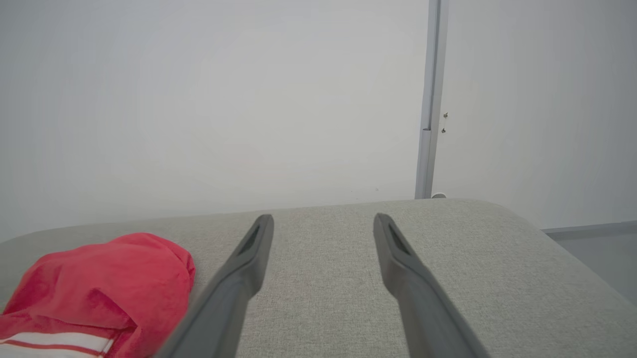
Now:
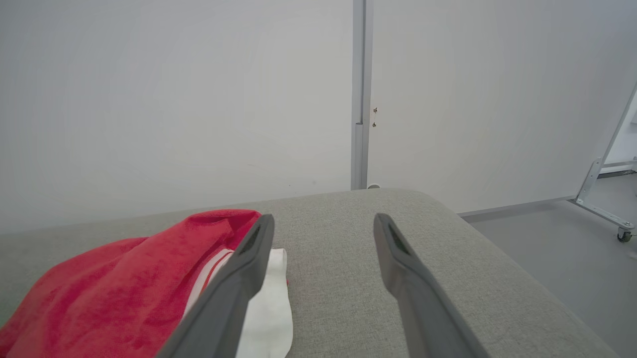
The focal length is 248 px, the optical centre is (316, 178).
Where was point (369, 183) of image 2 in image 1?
[434, 192]
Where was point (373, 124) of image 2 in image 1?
[442, 130]
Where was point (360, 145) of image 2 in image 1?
[427, 152]
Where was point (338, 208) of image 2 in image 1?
[407, 217]
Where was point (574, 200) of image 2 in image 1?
out of view
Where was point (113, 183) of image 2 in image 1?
[196, 182]
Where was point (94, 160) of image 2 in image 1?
[182, 161]
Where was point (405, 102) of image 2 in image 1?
[480, 106]
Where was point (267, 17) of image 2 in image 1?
[339, 26]
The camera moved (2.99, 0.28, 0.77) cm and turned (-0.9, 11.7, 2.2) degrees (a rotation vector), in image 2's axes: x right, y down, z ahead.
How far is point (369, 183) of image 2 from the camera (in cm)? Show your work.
Match in image 1: (434, 192)
Lens distortion: small
With the camera's turn undone = (434, 192) rotated by (0.9, -11.7, -2.2) degrees = (377, 184)
Shift in x = 377 − 369 = 8 px, too small to triangulate
Estimated depth ≈ 75.6 cm
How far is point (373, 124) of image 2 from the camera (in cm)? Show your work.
Match in image 1: (442, 130)
Lens distortion: small
With the camera's turn undone = (442, 130) rotated by (0.9, -11.7, -2.2) degrees = (382, 126)
Shift in x = 382 − 373 = 9 px, too small to triangulate
Estimated depth ≈ 68.7 cm
